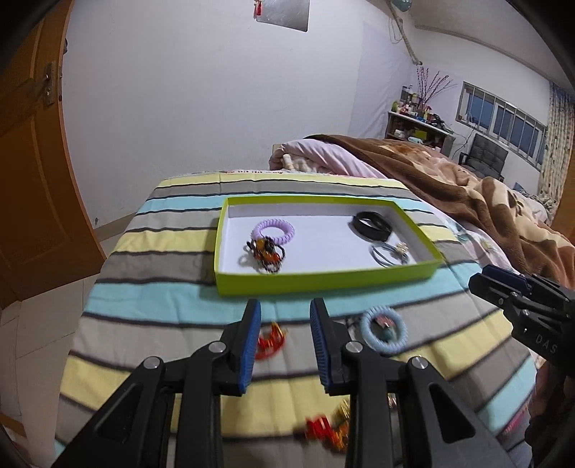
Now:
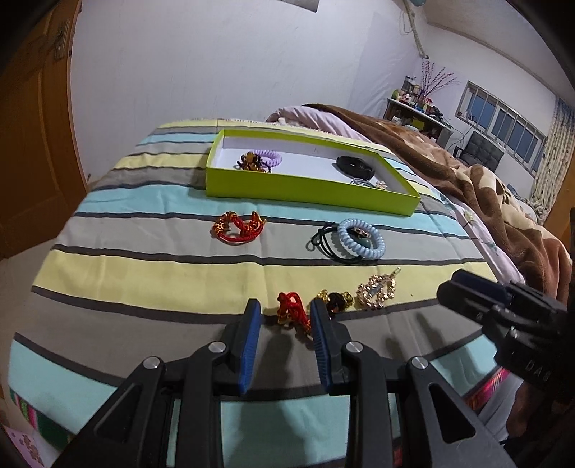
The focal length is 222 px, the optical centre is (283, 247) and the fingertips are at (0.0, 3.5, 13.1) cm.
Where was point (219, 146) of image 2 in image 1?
[225, 222]
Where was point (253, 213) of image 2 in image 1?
[273, 325]
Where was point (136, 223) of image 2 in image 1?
[151, 335]
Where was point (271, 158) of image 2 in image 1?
[283, 231]
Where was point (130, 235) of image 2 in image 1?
[148, 350]
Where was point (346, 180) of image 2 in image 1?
[366, 252]
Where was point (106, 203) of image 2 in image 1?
[114, 304]
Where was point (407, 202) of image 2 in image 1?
[429, 267]
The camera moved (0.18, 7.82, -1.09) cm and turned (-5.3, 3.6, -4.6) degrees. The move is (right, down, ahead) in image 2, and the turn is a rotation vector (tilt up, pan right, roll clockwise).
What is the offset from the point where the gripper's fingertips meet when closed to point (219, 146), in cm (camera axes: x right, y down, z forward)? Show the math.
Same point in image 1: (225, 222)
Lens distortion: too large to triangulate
Depth: about 28.2 cm
Right of the camera: about -9.1 cm
Down from the camera: about -14.3 cm
Offset = (right, down, depth) - fingertips = (-9.1, -14.3, 28.2) - (0.0, 3.5, 13.1) = (-9.1, -17.8, 15.1) cm
Between the fingers? no
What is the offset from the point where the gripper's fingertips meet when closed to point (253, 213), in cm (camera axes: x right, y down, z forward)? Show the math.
Same point in image 1: (273, 325)
Lens distortion: small
Without the rotation = (273, 325) rotated by (5.3, -3.6, 4.6) degrees = (254, 301)
Shift in y = 301 - 213 = 88 px
Pixels from centre = 301 - 247 = 54 px
Depth = (focal length * move down - pixels from centre * move ahead) / shift = (222 * 7.82 - 54 * (-1.09)) / 88 = (1736.04 - (-58.86)) / 88 = 1794.9 / 88 = 20.4 cm
Right of the camera = (x - centre x) * depth / focal length = (253 - 283) * 20.4 / 222 = -2.8 cm
Down from the camera = (y - centre y) * depth / focal length = (213 - 247) * 20.4 / 222 = -3.1 cm
Offset = (right, down, depth) - fingertips = (-2.8, -3.1, 20.4) - (0.0, 3.5, 13.1) = (-2.8, -6.6, 7.3) cm
Between the fingers? no
